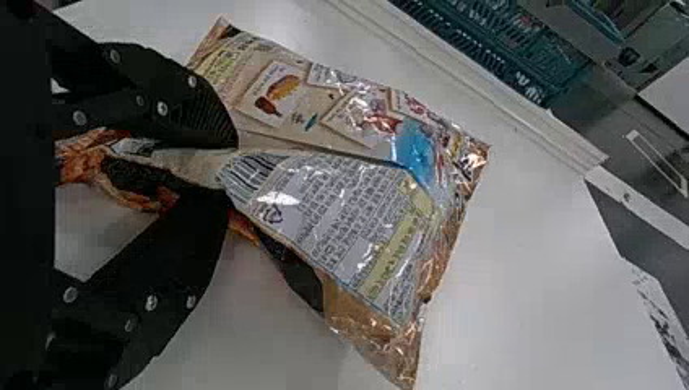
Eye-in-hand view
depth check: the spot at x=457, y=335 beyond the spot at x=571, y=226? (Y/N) N
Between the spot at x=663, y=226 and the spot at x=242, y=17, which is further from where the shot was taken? the spot at x=663, y=226
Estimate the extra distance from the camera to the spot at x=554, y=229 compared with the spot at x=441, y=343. 6.7 in
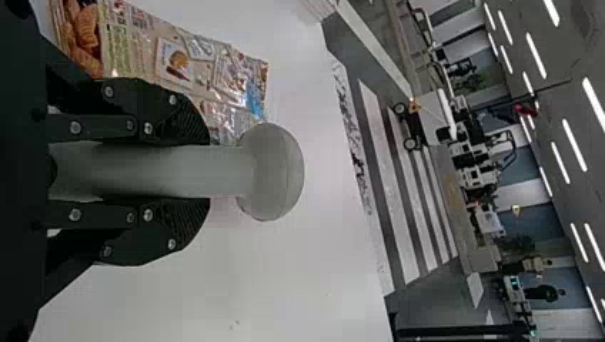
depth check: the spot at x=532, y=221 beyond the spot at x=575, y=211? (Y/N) Y
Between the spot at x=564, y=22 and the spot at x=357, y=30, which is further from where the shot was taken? the spot at x=564, y=22
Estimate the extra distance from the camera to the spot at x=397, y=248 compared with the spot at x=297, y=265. 103.1 in
